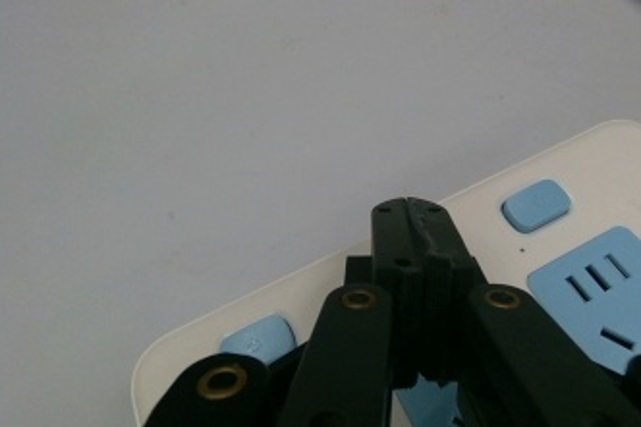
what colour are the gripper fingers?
The gripper fingers are black.
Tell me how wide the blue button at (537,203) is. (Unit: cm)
1.2 cm.
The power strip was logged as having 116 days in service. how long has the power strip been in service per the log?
The power strip has been in service for 116 days.
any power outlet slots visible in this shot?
Yes, on the right
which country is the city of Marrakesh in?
Marrakesh is in Morocco.
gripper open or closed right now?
Closed
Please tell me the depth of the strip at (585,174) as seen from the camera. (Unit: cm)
12.3 cm.
